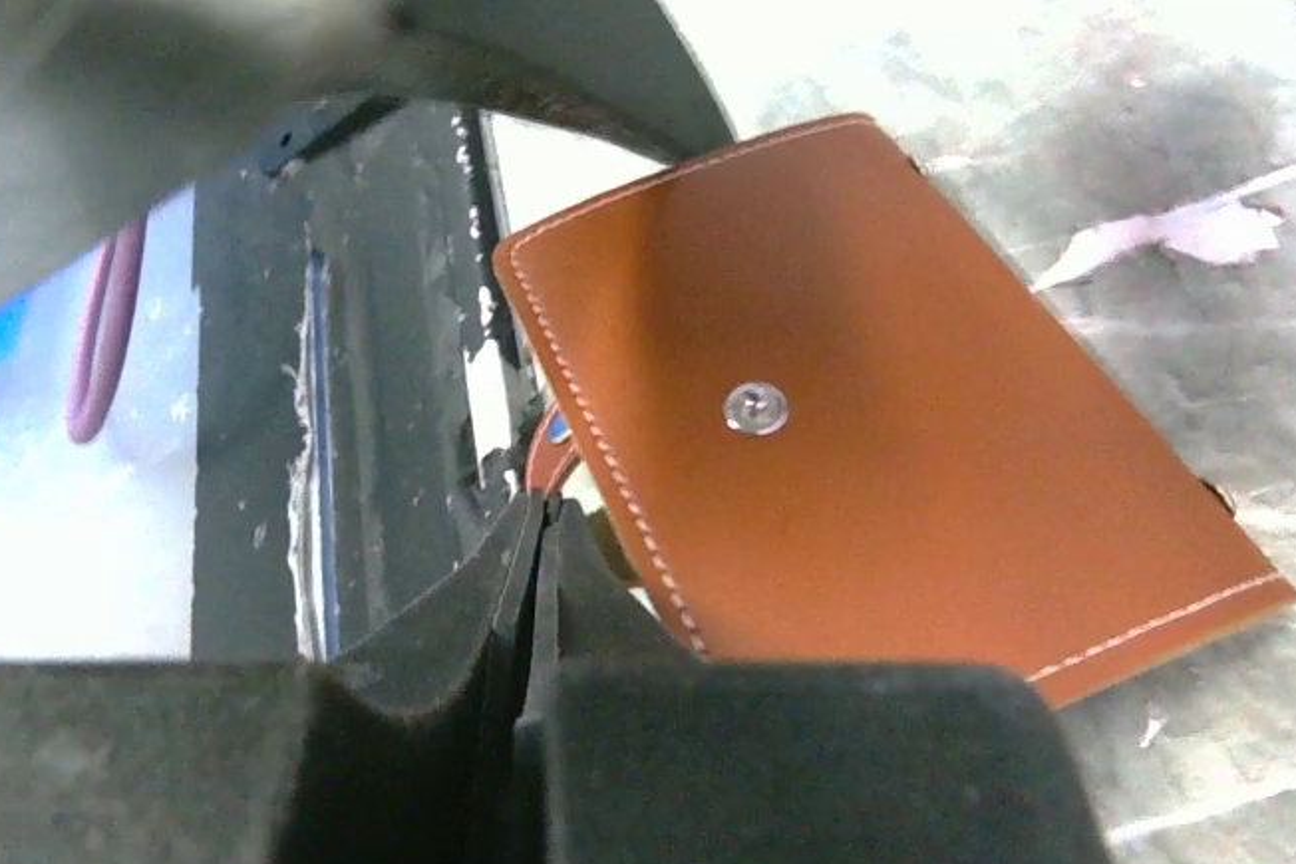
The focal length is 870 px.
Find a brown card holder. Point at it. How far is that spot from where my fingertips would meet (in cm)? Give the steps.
Where the fingertips would meet: at (544, 515), depth ≈ 14.9 cm
Brown card holder: at (963, 519), depth ≈ 11.5 cm
Ahead = object depth - fingertip depth = 11.5 - 14.9 = -3.4 cm
Right of the fingertips ≈ 5.7 cm
Down from the fingertips ≈ -0.4 cm
Distance = √(ahead² + right² + down²) = √((-3.4)² + 5.7² + (-0.4)²) = 6.6 cm
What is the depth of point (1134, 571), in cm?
10.9
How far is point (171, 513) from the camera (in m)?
0.272
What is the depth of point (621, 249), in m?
0.146
